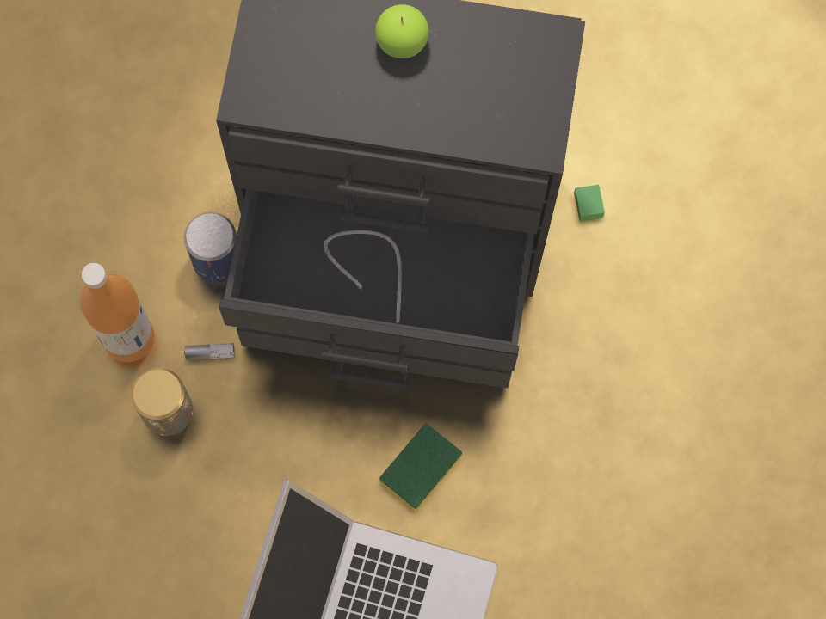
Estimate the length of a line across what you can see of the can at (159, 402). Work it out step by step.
True size ≈ 7.0 cm
Edges: (139, 413), (185, 390)
Size in pixels = √((185 - 139)² + (413 - 390)²) = 51 px
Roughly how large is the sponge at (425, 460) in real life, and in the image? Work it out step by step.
True size ≈ 10.5 cm
Edges: (396, 495), (444, 438)
Size in pixels = √((444 - 396)² + (495 - 438)²) = 75 px
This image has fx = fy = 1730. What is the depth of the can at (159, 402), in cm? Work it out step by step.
Distance = focal length × true size / size in pixels = 1730 × 7.0 / 51 = 237.5 cm
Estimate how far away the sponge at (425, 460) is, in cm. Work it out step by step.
Distance = focal length × true size / size in pixels = 1730 × 10.5 / 75 = 242.2 cm
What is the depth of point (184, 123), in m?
2.61
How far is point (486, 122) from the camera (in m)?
2.08
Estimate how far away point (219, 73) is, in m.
2.64
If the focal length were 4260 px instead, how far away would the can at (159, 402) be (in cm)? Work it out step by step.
Distance = focal length × true size / size in pixels = 4260 × 7.0 / 51 = 584.7 cm
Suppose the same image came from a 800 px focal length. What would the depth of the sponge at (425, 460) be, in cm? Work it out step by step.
Distance = focal length × true size / size in pixels = 800 × 10.5 / 75 = 112.0 cm
